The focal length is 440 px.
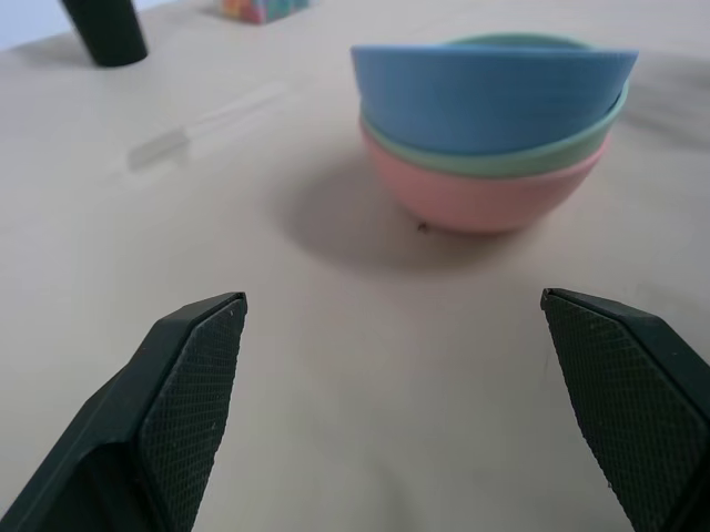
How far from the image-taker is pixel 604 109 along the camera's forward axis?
0.19 meters

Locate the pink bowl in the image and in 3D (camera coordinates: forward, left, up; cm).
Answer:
(476, 195), at (21.3, -5.9, 3.6)

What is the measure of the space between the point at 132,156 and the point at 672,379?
39.8 cm

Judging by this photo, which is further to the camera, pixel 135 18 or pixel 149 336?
pixel 135 18

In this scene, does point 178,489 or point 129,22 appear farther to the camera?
point 129,22

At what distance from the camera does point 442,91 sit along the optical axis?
0.593ft

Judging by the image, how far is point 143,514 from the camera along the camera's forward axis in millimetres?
61

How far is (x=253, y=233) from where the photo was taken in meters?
0.28

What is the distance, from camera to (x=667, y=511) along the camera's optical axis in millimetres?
63

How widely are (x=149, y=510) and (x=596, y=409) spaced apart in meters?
0.08

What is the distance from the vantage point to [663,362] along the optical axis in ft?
0.21

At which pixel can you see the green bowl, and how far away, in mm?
(555, 156), 196 mm

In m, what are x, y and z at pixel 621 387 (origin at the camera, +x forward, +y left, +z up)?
(0.073, -0.045, -0.020)

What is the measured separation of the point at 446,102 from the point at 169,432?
167 mm

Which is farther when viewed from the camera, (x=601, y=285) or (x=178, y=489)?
(x=601, y=285)

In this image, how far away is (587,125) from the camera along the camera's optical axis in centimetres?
19.3

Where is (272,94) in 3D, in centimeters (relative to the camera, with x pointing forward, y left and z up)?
(43.3, 8.2, 17.4)

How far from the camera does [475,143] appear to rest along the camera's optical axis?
0.636 feet
